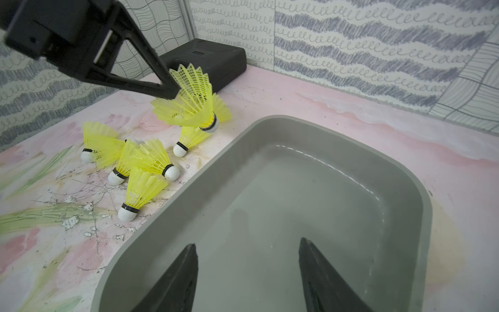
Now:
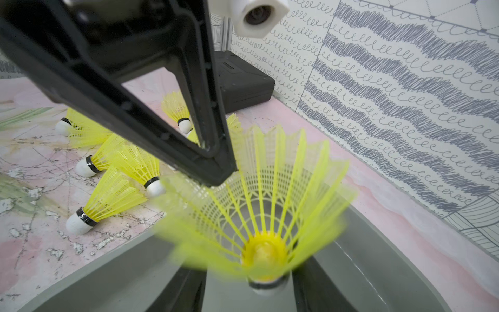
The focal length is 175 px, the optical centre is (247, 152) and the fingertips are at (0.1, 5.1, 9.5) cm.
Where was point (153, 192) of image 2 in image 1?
[170, 176]
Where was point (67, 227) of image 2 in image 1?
[120, 218]
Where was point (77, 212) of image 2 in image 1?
[122, 206]
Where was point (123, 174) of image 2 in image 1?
[143, 170]
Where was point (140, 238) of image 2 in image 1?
[177, 194]
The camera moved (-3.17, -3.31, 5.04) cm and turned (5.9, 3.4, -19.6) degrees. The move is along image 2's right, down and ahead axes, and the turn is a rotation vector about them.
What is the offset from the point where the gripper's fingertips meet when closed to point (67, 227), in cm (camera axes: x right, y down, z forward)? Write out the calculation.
In image 1: (120, 218)
Lens distortion: small
Corrected for the turn = (120, 218) rotated by (-5.9, -3.4, 19.6) degrees = (79, 190)
Parallax in y = 190 - 227 = -37 px
Pixels from centre = 190 - 152 = 38 px
Depth = (focal length * move down - pixels from centre * move ahead) / parallax = (175 * (-3.31) - 38 * 5.04) / (-37) = (-579.25 - 191.52) / (-37) = -770.77 / (-37) = 20.8 cm
Right of the camera ≈ -21.4 cm
Down from the camera ≈ 8.4 cm
Offset = (right, down, depth) - fingertips = (-21.4, 8.4, 20.8) - (0.1, 5.1, 9.5) = (-21.5, 3.3, 11.3) cm
Between the fingers? no
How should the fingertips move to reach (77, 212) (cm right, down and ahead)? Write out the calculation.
In image 1: (122, 206)
Lens distortion: small
Corrected for the turn = (122, 206) rotated by (-5.9, -3.4, 19.6) degrees = (87, 178)
Parallax in y = 178 - 212 = -34 px
Pixels from centre = 178 - 152 = 26 px
Depth = (focal length * move down - pixels from centre * move ahead) / parallax = (175 * (-3.31) - 26 * 5.04) / (-34) = (-579.25 - 131.04) / (-34) = -710.29 / (-34) = 20.9 cm
Right of the camera ≈ -20.3 cm
Down from the camera ≈ 6.7 cm
Offset = (right, down, depth) - fingertips = (-20.3, 6.7, 20.9) - (0.1, 5.1, 9.5) = (-20.4, 1.6, 11.4) cm
Between the fingers? no
